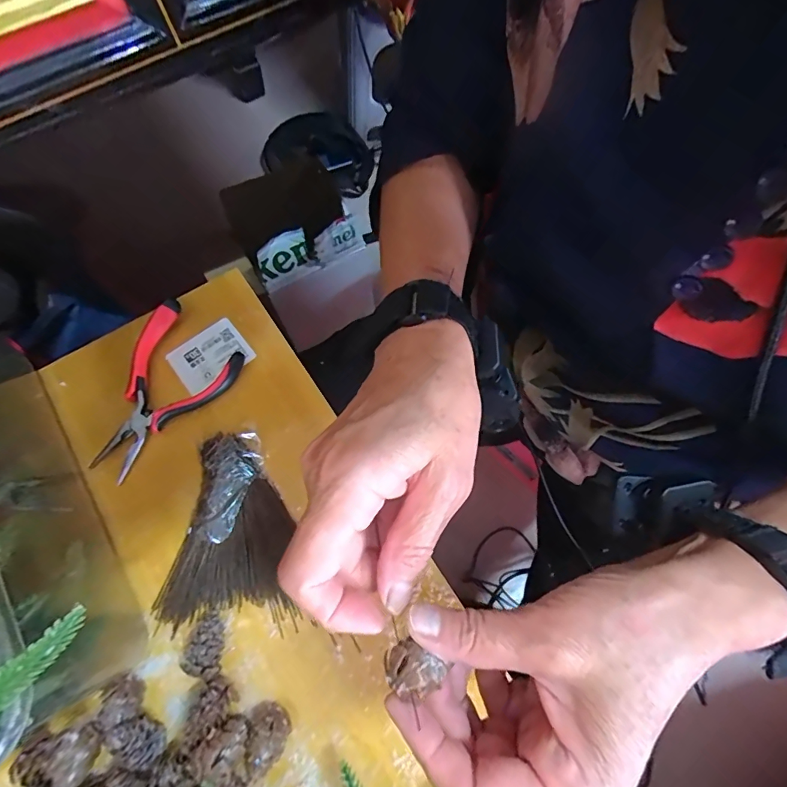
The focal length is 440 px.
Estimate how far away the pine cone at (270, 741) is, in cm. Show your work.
Edge pixels: (265, 700), (256, 781)
True size parallel to the image plane: about 4.7 cm
Size in pixels = sqrt((265 - 256)^2 + (781 - 700)^2) = 81 px
Distance from the camera = focal length * true size / size in pixels = 440 * 4.7 / 81 = 25.5 cm
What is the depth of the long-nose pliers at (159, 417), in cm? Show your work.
Edge pixels: (176, 300), (117, 484)
True size parallel to the image plane: about 15.0 cm
Size in pixels = sqrt((176 - 117)^2 + (484 - 300)^2) = 193 px
Distance from the camera = focal length * true size / size in pixels = 440 * 15.0 / 193 = 34.2 cm
